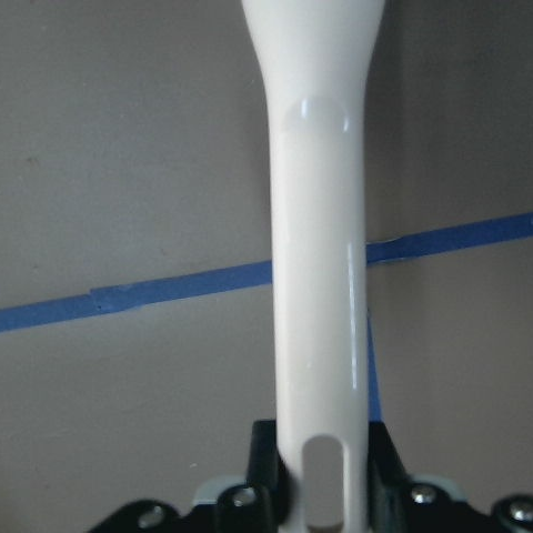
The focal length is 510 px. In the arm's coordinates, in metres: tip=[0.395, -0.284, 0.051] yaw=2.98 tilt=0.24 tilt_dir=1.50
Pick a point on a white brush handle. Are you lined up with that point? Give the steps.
White brush handle: at (314, 44)
Spot straight below the gripper: (320, 455)
Offset right in the picture ≈ -0.002 m
Offset up in the picture ≈ 0.117 m
Picture right, in the arm's axes = (cos(yaw), sin(yaw)) = (cos(2.98), sin(2.98)) = (-0.987, 0.161)
Picture up, in the arm's axes = (-sin(yaw), cos(yaw)) = (-0.161, -0.987)
Move = offset right × picture right + offset up × picture up = -0.002 × (-0.987, 0.161) + 0.117 × (-0.161, -0.987) = (-0.017, -0.116) m
Goal = tip + move = (0.395, -0.284) + (-0.017, -0.116) = (0.378, -0.400) m
Length of the move = √((-0.017)² + (-0.116)²) = 0.117 m
Lined up (within 0.02 m)? 0.117 ≥ 0.02, so no
